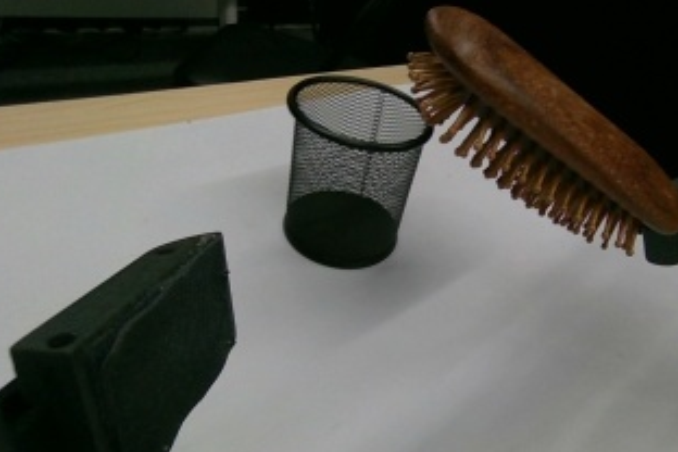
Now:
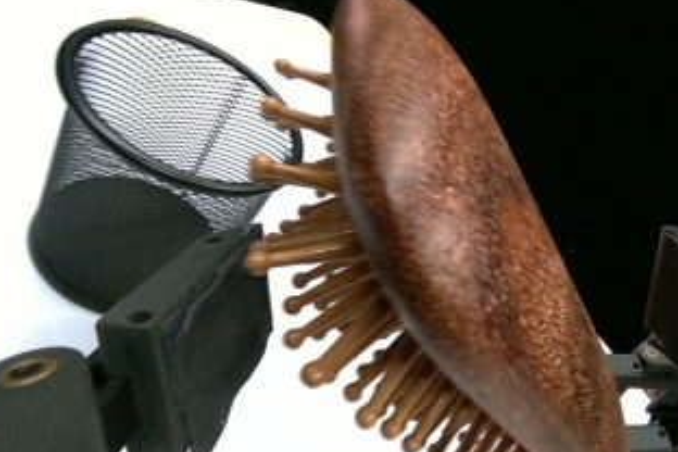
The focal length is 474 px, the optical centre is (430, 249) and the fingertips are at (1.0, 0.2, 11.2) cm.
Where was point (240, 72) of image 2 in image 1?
[383, 89]
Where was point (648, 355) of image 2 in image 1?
out of view
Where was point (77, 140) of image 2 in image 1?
[301, 140]
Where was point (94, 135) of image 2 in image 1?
[310, 131]
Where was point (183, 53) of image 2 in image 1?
[347, 84]
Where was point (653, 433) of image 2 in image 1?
out of view
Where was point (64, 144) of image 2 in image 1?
[295, 150]
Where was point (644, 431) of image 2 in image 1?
out of view
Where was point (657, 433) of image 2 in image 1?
out of view
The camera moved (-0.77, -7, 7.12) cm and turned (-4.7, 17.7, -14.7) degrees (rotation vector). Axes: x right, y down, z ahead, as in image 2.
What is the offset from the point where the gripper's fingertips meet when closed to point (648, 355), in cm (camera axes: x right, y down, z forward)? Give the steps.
Same point in image 1: out of view, so can't triangulate
Estimated depth ~ 17.8 cm
Right of the camera = (x - centre x) * depth / focal length = (648 - 430) * 17.8 / 474 = 8.2 cm
Down from the camera = (y - centre y) * depth / focal length = (355 - 249) * 17.8 / 474 = 4.0 cm
Offset = (right, down, depth) - fingertips = (8.2, 4.0, 17.8) - (1.0, 0.2, 11.2) = (7.2, 3.8, 6.6) cm
Is that point where the fingertips would close? no
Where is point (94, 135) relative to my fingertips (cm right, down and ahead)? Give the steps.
Same point in image 1: (310, 131)
Lens distortion: small
Without the rotation = (310, 131) rotated by (4.7, -17.7, 14.7) degrees = (178, 18)
Shift in y = 18 - 135 = -117 px
Pixels from centre = 18 - 249 = -231 px
Depth = (focal length * move down - pixels from centre * move ahead) / shift = (474 * (-7) - (-231) * 7.12) / (-117) = (-3318 - (-1644.72)) / (-117) = -1673.28 / (-117) = 14.3 cm
Right of the camera = (x - centre x) * depth / focal length = (94 - 430) * 14.3 / 474 = -10.1 cm
Down from the camera = (y - centre y) * depth / focal length = (135 - 249) * 14.3 / 474 = -3.4 cm
Offset = (right, down, depth) - fingertips = (-10.1, -3.4, 14.3) - (1.0, 0.2, 11.2) = (-11.1, -3.6, 3.1) cm
Is that point where the fingertips would close? no
